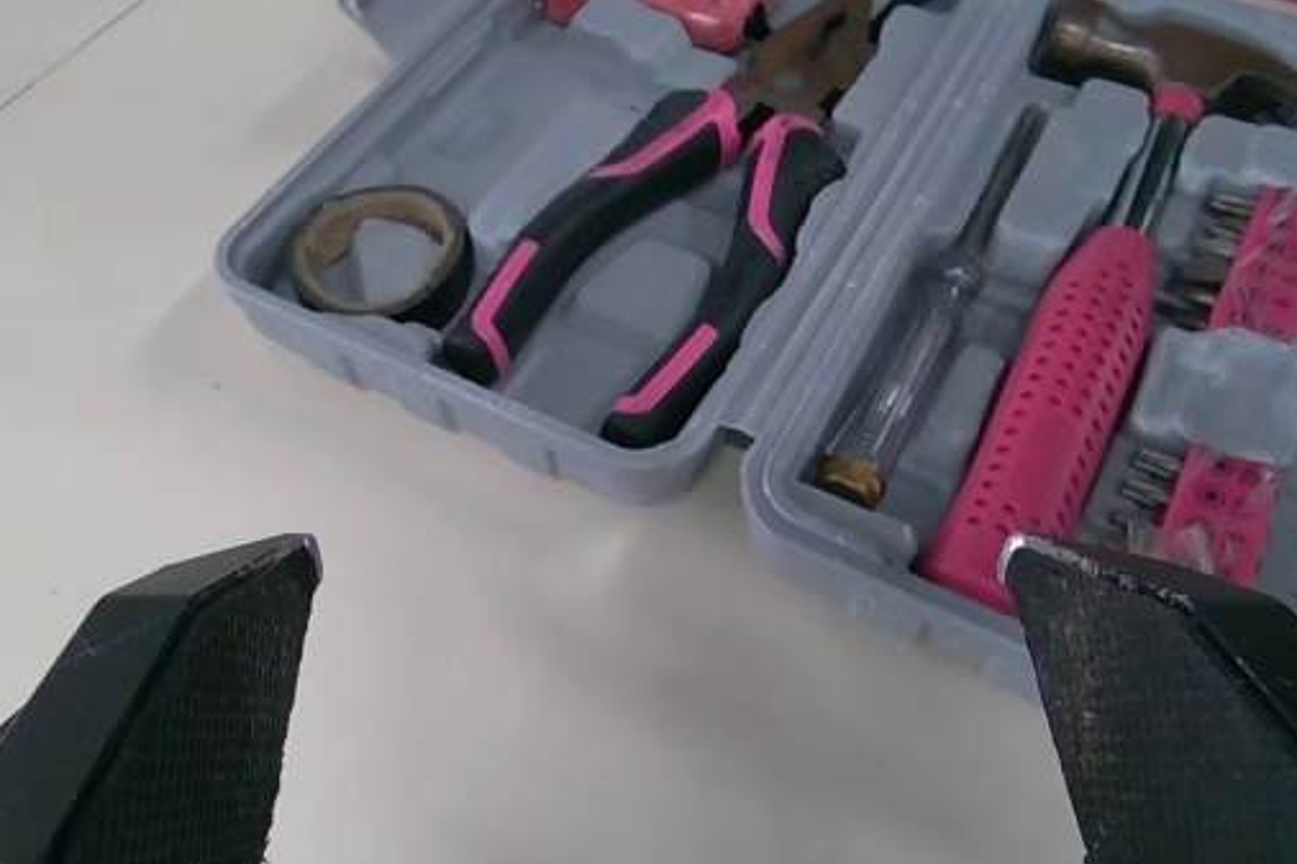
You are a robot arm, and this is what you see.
checking depth order, the hammer at pixel (1057, 416) or the pink-handled pliers nearer the camera? Tell me briefly.
Pretty sure it's the hammer.
Between the pink-handled pliers at pixel (765, 114) and the hammer at pixel (1057, 416), how far is it? Roughly is fine. Tell me briefly.
roughly 107 mm
How far is the tape roll from me, looking through this camera? Roughly is fine. Tell me briefly.
I'd say 240 mm.
how wide the tape roll is? Roughly is fine. Tell me briefly.
Around 43 mm, I'd say.
